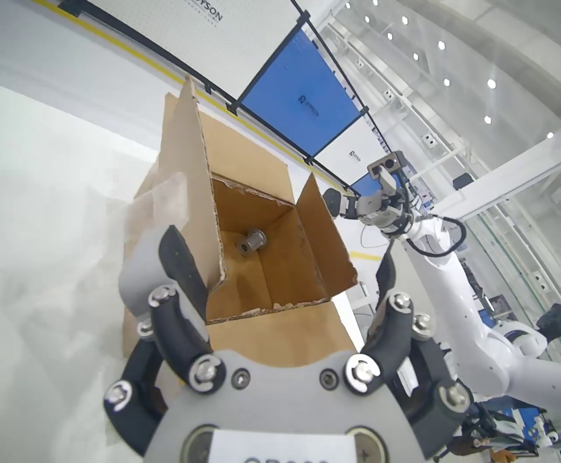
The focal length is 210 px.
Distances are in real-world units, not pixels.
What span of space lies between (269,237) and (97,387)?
1.289ft

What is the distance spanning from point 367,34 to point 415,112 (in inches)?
84.55

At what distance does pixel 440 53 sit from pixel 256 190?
5.548m

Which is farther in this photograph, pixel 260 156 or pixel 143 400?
pixel 260 156

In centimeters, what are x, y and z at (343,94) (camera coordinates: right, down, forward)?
(73.4, -171.5, 256.7)

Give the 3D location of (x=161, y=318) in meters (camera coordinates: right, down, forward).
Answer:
(-0.043, 0.030, 0.072)

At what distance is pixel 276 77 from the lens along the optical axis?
2187 millimetres

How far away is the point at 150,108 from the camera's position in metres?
1.463

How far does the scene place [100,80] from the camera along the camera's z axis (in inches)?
48.97

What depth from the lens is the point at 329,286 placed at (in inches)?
16.02

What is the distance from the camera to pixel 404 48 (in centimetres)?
422.0

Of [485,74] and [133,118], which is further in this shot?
[485,74]

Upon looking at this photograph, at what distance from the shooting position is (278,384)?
56 mm

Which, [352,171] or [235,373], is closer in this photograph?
[235,373]

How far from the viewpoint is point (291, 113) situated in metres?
2.586

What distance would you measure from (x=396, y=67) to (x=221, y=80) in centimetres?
442.2

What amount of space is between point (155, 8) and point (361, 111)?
2.504 metres

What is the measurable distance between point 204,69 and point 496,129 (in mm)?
5125

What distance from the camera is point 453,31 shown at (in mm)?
3194

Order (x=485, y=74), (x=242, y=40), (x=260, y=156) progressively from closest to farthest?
(x=260, y=156)
(x=242, y=40)
(x=485, y=74)

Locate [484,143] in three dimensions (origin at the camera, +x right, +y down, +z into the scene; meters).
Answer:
(3.938, -1.758, 3.858)

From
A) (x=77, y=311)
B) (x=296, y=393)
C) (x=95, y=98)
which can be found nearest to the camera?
(x=296, y=393)

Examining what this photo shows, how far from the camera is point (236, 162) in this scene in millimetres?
402
